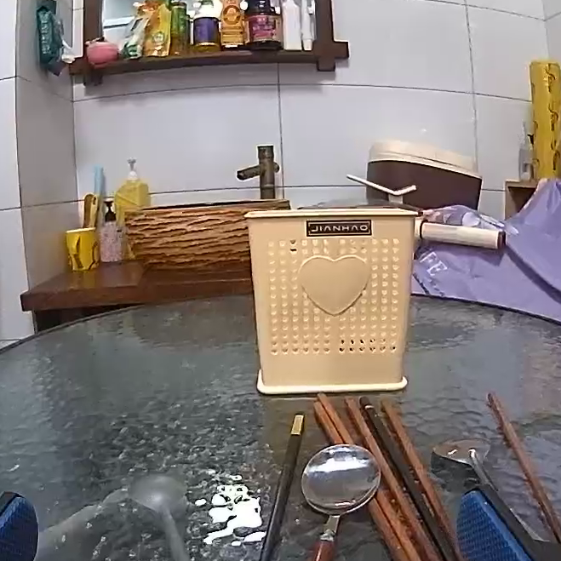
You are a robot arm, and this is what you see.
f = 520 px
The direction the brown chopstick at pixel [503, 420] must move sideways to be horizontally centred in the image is left.
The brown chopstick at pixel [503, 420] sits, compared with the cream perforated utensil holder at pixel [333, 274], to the right in the photo.
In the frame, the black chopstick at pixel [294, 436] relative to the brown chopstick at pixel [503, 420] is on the left.
